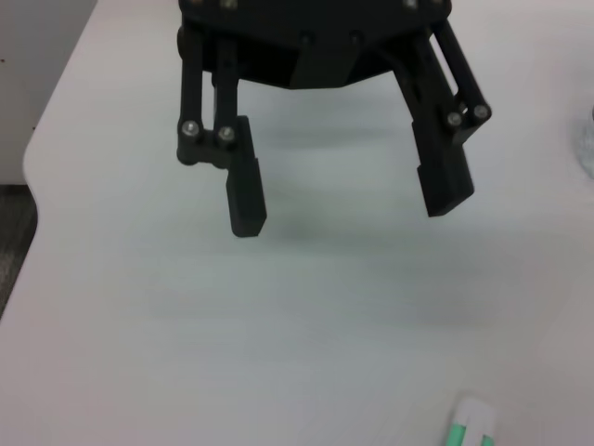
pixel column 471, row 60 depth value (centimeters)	36.5
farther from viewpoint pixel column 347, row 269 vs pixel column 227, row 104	pixel column 347, row 269
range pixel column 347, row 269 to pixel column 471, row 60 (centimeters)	18.9
